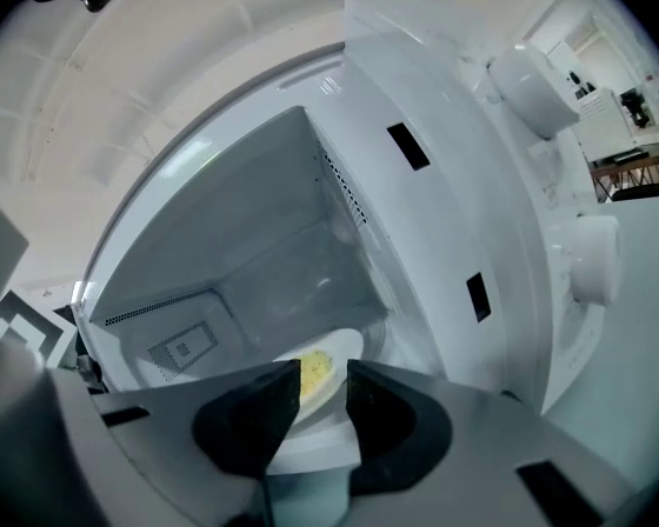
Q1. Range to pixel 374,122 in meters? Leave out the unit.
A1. 0.067

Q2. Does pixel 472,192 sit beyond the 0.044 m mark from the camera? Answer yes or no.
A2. yes

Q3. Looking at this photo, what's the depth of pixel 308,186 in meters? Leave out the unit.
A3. 0.164

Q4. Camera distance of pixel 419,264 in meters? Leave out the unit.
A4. 0.072

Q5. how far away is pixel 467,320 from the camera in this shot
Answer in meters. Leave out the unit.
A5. 0.073

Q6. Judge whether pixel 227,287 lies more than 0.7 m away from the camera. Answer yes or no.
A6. no

